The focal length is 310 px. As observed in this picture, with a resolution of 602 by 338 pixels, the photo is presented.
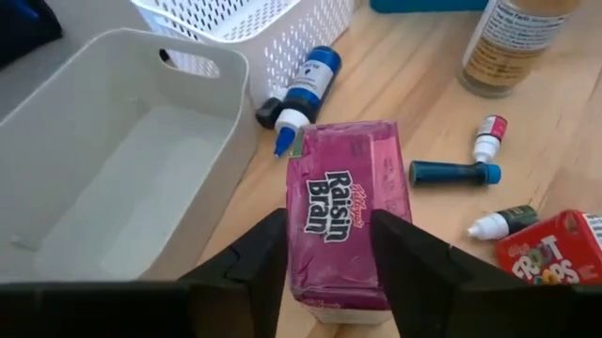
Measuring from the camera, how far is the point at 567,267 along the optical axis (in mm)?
158

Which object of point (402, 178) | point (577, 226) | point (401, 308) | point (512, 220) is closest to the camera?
point (401, 308)

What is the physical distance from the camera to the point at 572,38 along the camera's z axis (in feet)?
1.044

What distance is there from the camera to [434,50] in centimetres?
32.2

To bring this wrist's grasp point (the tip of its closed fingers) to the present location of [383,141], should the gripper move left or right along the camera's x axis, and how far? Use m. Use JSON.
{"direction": "right", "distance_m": 0.020}

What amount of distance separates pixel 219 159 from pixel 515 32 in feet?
0.785

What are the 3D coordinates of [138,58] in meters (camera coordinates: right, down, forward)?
(-0.140, -0.096, 0.256)

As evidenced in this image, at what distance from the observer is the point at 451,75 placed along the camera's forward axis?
0.990 ft

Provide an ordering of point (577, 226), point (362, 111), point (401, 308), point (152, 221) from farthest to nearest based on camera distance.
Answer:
1. point (362, 111)
2. point (152, 221)
3. point (577, 226)
4. point (401, 308)

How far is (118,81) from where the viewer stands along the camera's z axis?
25.6 cm

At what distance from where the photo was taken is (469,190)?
0.239 m

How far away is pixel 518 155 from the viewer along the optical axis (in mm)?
252

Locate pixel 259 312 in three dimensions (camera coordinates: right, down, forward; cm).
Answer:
(-1.0, 3.1, 6.7)

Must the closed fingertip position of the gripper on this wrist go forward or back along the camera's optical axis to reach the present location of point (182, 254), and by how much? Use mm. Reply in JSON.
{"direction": "forward", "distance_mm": 86}

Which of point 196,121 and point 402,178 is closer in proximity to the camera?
point 402,178

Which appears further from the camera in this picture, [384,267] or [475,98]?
[475,98]

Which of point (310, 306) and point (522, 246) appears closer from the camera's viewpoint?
point (310, 306)

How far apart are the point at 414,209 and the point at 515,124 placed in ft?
0.428

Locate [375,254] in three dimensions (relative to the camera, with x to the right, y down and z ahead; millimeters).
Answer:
(24, 27, 99)

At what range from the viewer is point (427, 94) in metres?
0.291

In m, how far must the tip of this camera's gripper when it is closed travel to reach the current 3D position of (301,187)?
0.017

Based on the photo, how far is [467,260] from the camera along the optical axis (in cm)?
6.7

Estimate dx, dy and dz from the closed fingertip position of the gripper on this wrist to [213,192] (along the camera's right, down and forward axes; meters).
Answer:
(-0.072, -0.005, 0.099)

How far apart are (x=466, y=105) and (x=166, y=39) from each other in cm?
26.7

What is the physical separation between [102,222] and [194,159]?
0.086 metres

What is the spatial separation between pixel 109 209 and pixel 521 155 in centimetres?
34.3

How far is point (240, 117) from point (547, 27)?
0.233m
